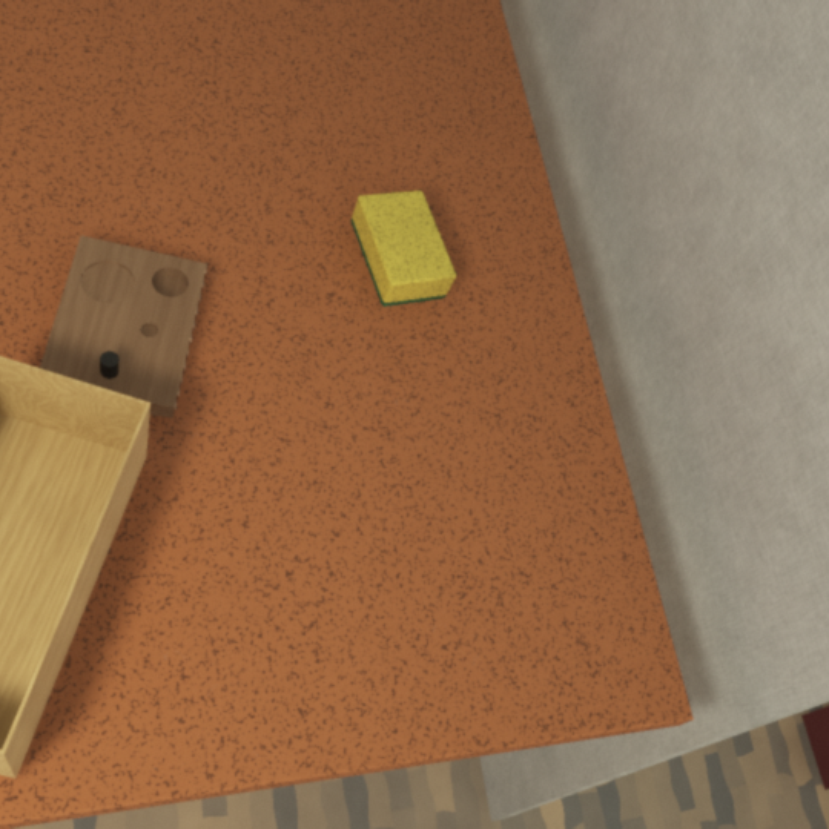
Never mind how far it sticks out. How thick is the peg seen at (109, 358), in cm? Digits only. 1.4
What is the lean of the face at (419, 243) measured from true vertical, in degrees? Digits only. 90
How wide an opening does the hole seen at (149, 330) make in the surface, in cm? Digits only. 1.4
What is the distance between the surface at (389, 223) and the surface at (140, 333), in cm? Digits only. 25.3
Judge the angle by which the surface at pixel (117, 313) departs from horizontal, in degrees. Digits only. 0
